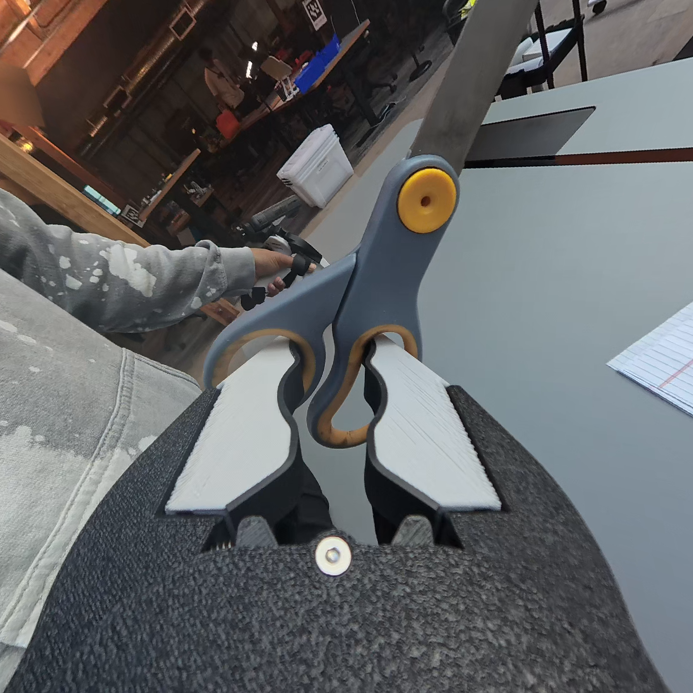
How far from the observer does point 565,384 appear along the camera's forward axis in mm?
311

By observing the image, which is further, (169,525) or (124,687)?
(169,525)

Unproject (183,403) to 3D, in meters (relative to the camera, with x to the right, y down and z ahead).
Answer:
(-0.162, 0.058, 0.303)

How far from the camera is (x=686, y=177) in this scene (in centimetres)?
35.0

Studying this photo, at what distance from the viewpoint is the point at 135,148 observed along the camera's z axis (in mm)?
4724

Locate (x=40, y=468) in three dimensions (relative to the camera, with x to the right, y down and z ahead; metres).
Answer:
(-0.184, 0.074, 0.180)

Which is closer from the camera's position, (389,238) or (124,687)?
(124,687)

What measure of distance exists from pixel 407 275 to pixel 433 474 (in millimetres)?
64

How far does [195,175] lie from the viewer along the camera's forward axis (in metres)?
3.839

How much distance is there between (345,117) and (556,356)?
15.444 ft

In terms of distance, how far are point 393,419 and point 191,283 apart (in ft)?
1.686

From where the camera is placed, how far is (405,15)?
3.663 m

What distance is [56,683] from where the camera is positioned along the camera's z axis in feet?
0.125

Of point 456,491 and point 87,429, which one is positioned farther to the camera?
point 87,429

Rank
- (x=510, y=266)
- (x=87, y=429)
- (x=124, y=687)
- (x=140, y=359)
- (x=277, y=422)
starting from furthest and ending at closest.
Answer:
(x=510, y=266) → (x=140, y=359) → (x=87, y=429) → (x=277, y=422) → (x=124, y=687)

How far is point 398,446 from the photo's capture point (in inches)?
2.98

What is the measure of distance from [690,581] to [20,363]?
475mm

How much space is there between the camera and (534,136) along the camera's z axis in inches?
21.17

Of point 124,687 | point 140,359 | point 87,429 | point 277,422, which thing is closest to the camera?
point 124,687

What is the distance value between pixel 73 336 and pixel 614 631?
1.181 feet

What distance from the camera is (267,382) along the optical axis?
9.5 cm

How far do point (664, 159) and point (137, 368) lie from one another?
618mm

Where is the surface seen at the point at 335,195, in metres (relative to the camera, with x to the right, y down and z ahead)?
(-0.104, -1.421, 2.995)
